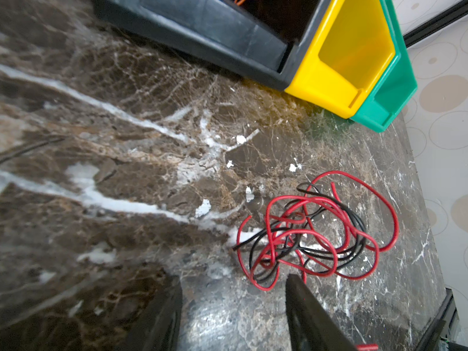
**For the TCP to reach the yellow bin seen at 351,50, what translation is needed in the TCP frame? Use a full sentence.**
To land the fingertips on the yellow bin seen at 351,50, translate the gripper 132 millimeters to the right, 106 millimeters up and 186 millimeters forward.

**Along the gripper's forward direction, how far do the fingertips have left to the green plastic bin seen at 394,89? Use a full sentence.**
The approach depth from the fingertips to the green plastic bin seen at 394,89 is about 240 millimeters.

**In the image from the wrist camera, what shift lines the gripper up on the green plastic bin seen at 394,89? Use a full sentence.**
Pointing the fingers straight at the green plastic bin seen at 394,89 calls for a shift of 236 millimeters to the right and 64 millimeters up.

